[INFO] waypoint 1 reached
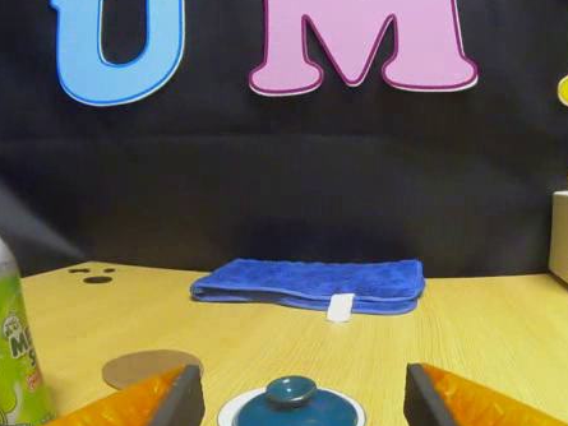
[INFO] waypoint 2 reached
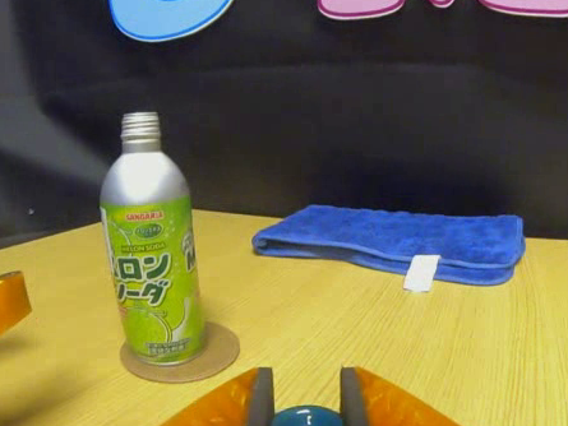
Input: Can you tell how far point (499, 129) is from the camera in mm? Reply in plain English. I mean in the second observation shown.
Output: Seen from the camera, point (499, 129) lies at a depth of 486 mm.
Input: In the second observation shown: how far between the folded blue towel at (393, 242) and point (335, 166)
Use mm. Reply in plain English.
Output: distance from the folded blue towel at (393, 242) to point (335, 166) is roughly 179 mm
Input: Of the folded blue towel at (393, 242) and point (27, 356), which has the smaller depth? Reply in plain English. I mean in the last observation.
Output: Between the folded blue towel at (393, 242) and point (27, 356), the one more in the foreground is point (27, 356).
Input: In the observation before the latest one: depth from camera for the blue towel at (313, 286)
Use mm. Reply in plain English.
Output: The camera's distance to the blue towel at (313, 286) comes out to 605 mm.
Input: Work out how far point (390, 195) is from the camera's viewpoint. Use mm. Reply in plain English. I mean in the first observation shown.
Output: Looking through the camera, point (390, 195) is about 658 mm away.
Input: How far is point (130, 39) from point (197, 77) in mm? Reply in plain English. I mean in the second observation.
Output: The real-world distance between point (130, 39) and point (197, 77) is approximately 177 mm.
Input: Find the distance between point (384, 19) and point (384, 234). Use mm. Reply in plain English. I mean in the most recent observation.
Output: As the crow flies, point (384, 19) to point (384, 234) is 336 mm.
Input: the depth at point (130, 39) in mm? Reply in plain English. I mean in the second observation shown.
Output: The distance between the lens and point (130, 39) is 662 mm.
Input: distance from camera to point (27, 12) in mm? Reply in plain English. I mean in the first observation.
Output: The z-distance from the camera to point (27, 12) is 669 mm.
